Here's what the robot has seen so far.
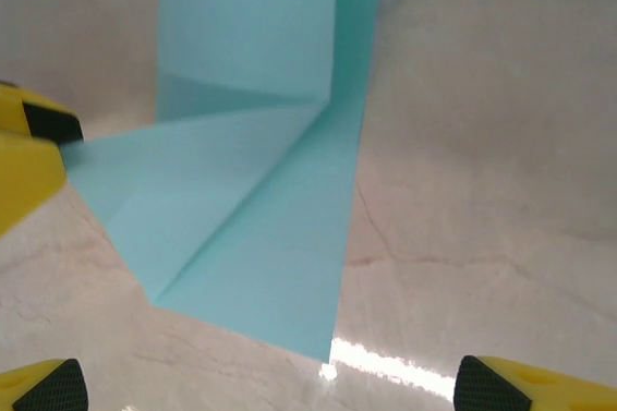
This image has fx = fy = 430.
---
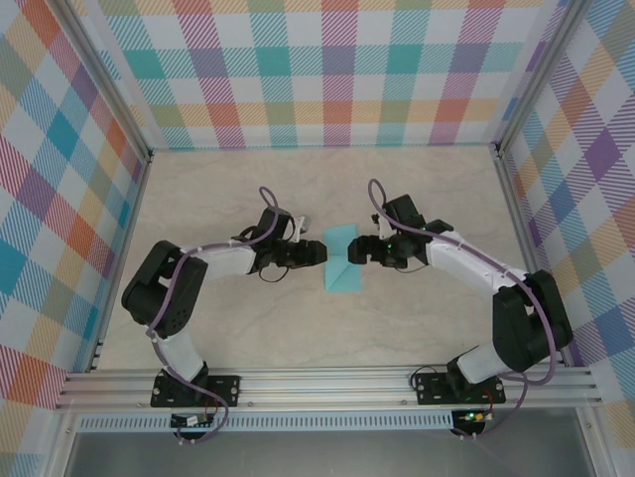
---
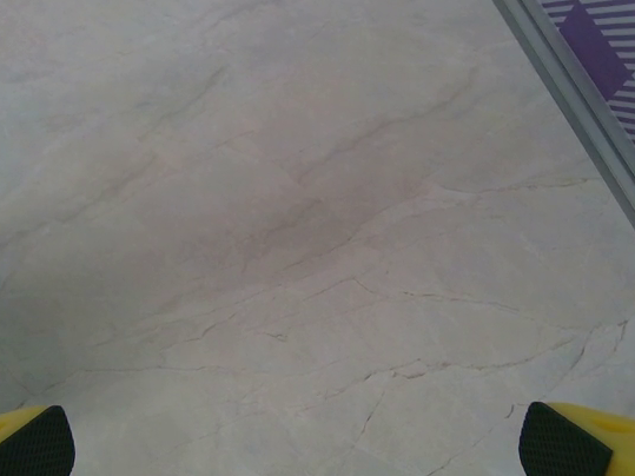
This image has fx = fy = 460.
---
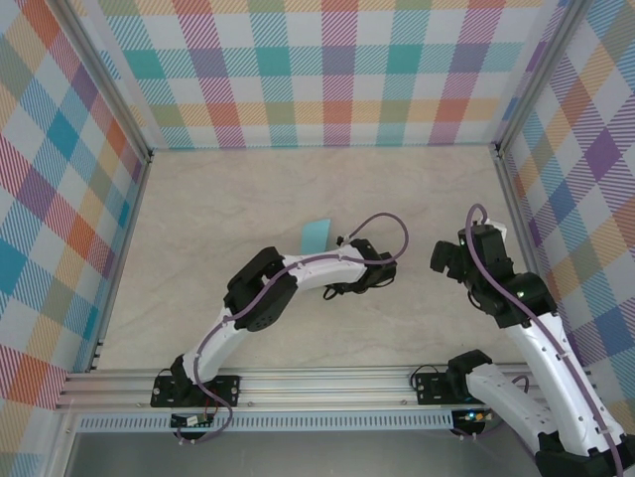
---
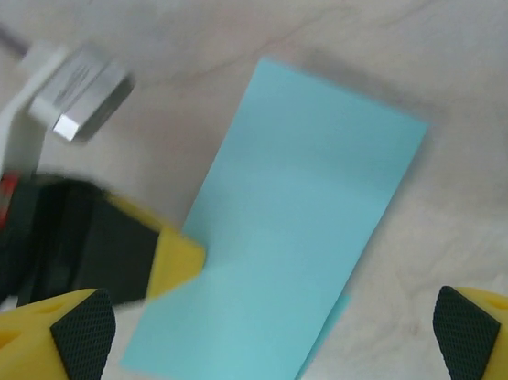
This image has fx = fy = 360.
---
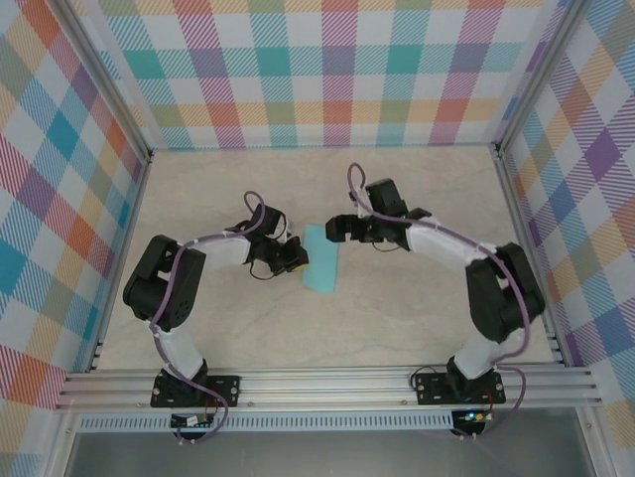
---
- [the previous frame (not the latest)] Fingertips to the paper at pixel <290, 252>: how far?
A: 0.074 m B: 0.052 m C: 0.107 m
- C
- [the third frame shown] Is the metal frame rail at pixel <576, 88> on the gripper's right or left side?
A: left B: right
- B
